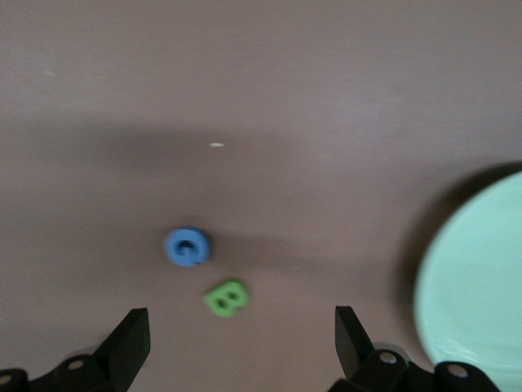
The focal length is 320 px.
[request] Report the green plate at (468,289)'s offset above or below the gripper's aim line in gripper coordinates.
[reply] Move 2.6 cm down.
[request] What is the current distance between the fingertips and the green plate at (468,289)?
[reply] The gap is 20.2 cm.
